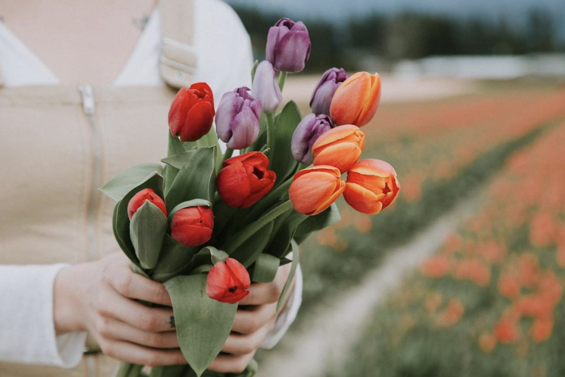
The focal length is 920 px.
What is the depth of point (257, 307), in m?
0.85
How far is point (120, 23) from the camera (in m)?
1.01
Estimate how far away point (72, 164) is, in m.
0.93
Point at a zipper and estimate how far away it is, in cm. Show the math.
Pixel: (95, 167)
Opposite edges: (89, 84), (94, 260)
Apparent size = sqrt((94 - 89)^2 + (260 - 84)^2) = 176 px
True size: about 18.0 cm
Distance from the camera = focal length * true size / apparent size = 920 * 18.0 / 176 = 94.1 cm
